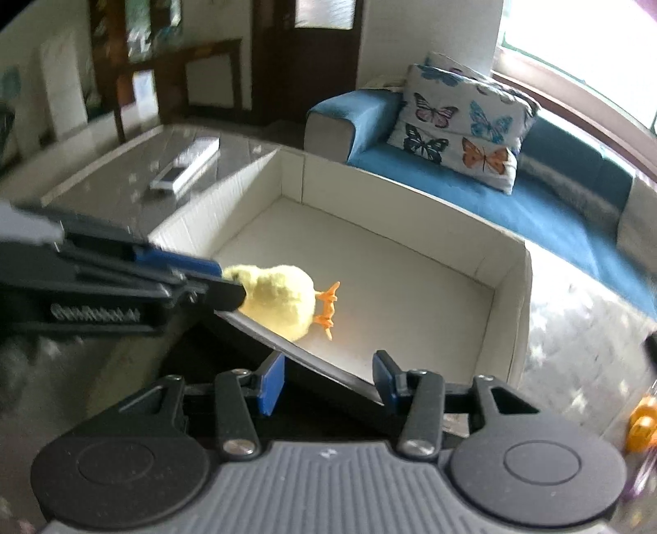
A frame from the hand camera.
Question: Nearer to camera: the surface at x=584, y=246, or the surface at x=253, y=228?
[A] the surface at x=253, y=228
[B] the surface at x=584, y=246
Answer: A

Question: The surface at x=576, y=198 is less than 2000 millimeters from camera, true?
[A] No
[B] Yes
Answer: B

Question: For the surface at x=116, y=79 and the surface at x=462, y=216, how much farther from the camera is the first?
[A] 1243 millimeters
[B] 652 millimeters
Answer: A

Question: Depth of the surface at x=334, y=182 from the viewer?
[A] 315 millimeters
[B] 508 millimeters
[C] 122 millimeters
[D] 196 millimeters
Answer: A

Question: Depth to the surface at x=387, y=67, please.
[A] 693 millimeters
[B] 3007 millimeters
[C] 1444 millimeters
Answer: C

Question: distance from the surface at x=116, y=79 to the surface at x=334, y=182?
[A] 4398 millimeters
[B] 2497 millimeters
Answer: B

